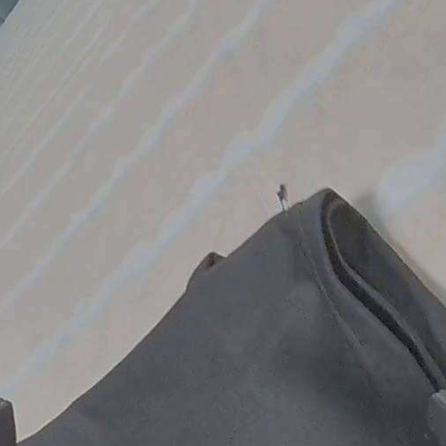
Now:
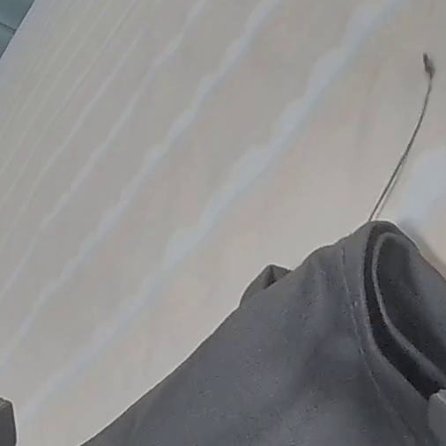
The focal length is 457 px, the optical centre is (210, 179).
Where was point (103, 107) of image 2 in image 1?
[51, 151]
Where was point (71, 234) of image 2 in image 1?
[13, 268]
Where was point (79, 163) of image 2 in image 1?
[26, 201]
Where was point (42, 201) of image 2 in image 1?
out of view
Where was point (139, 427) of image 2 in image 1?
out of view
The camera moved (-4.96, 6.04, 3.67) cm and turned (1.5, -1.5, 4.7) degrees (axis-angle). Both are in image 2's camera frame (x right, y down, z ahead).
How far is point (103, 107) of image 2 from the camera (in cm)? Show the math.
Match in image 1: (51, 151)
Lens distortion: too large to triangulate
Depth by eye ~ 39.6 cm
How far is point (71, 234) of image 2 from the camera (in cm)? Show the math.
Match in image 1: (13, 268)
Lens distortion: too large to triangulate
Depth by eye ~ 35.2 cm
